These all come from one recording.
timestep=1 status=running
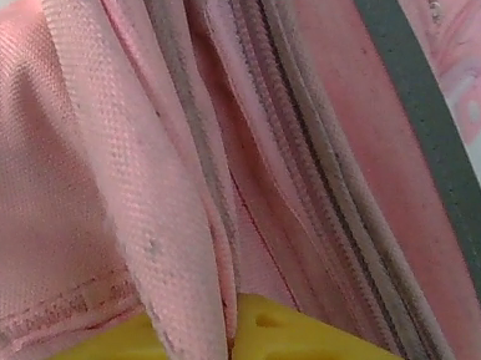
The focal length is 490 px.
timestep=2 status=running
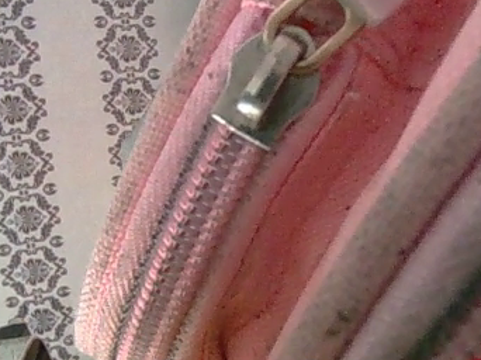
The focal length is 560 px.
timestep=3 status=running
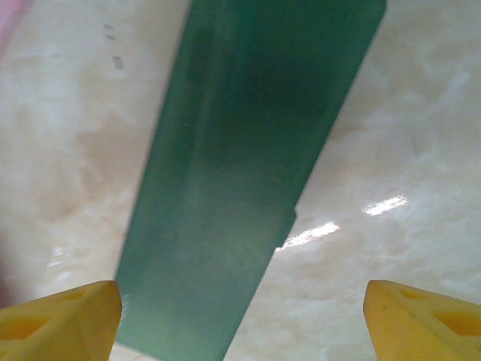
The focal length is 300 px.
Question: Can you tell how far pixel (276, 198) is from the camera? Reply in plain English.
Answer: The camera is separated from pixel (276, 198) by 0.127 m.

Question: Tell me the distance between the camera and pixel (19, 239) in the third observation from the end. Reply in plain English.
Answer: In camera coordinates, pixel (19, 239) in the third observation from the end has a depth of 0.099 m.

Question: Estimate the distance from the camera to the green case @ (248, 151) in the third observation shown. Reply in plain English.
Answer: The distance between the lens and the green case @ (248, 151) in the third observation shown is 0.125 m.

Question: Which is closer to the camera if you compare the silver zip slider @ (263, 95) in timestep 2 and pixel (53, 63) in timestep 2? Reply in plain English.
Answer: Of pixel (53, 63) in timestep 2 and the silver zip slider @ (263, 95) in timestep 2, the one nearer the lens is the silver zip slider @ (263, 95) in timestep 2.

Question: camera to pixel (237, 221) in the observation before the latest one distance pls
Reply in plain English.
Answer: Pixel (237, 221) in the observation before the latest one sits 0.076 m from the camera.

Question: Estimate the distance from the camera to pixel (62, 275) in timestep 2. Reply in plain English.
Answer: From the lens, pixel (62, 275) in timestep 2 is about 0.618 m away.

